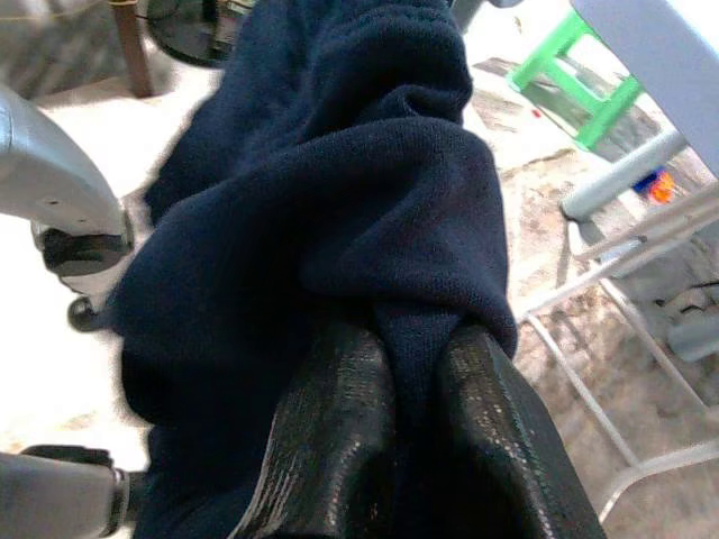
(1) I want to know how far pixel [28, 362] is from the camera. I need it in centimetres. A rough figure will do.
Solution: About 74 centimeters.
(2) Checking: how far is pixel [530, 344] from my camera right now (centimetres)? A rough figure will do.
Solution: About 98 centimeters.
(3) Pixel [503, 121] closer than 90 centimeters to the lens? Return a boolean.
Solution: False
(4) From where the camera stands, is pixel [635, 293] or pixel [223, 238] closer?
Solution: Pixel [223, 238].
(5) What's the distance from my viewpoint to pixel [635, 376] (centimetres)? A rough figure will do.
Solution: About 99 centimeters.
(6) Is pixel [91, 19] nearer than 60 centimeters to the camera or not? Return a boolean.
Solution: False
